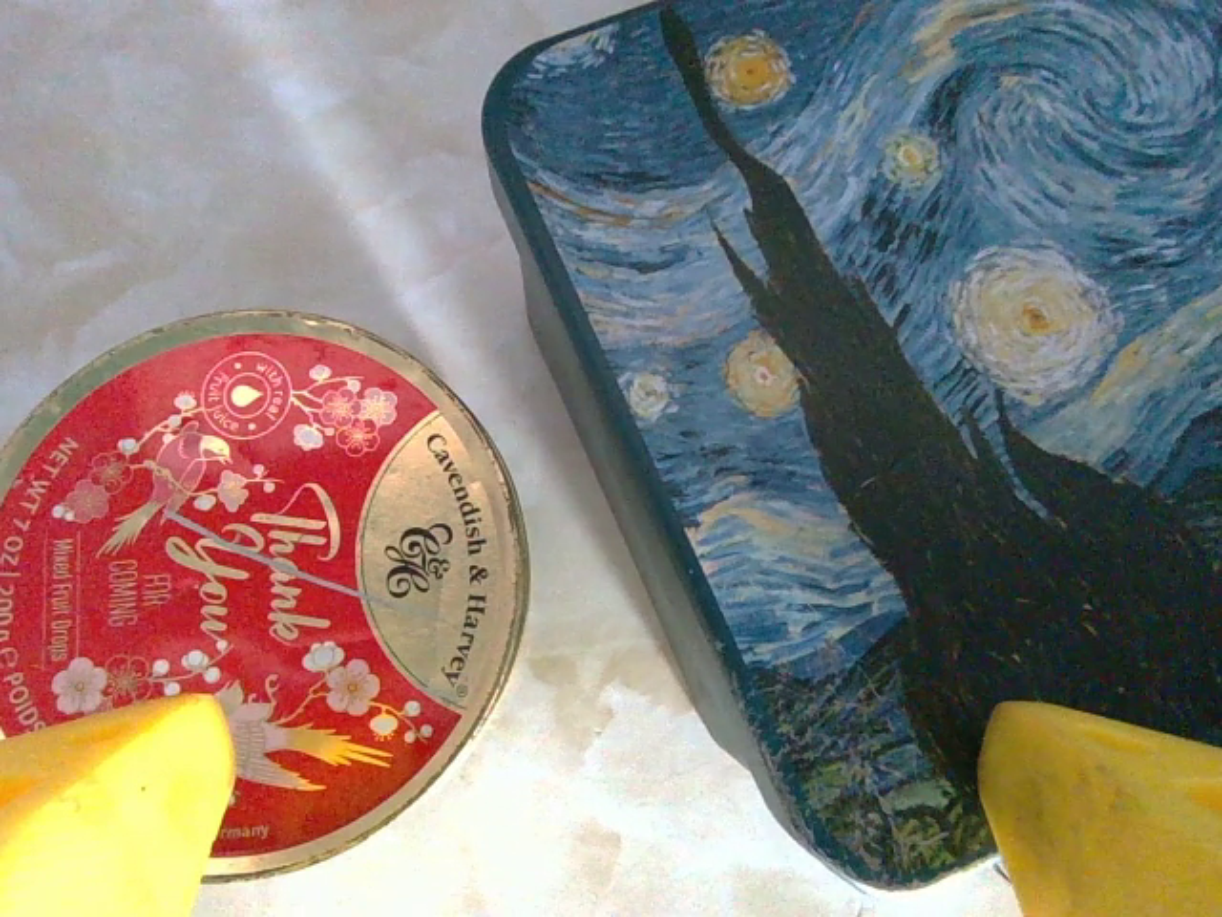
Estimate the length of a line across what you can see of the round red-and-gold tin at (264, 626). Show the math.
True span ≈ 9.7 cm
Opposite edges: (264, 312), (264, 872)
Span in the image = 872 - 312 = 560 px
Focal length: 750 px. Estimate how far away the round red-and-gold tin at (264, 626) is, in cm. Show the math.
Depth = focal length × true span / span in the image = 750 × 9.7 / 560 = 13.0 cm
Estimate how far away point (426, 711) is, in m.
0.127
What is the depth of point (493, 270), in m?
0.184
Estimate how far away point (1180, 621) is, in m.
0.099
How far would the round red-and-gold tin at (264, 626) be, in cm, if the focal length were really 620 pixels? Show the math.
Depth = focal length × true span / span in the image = 620 × 9.7 / 560 = 10.7 cm
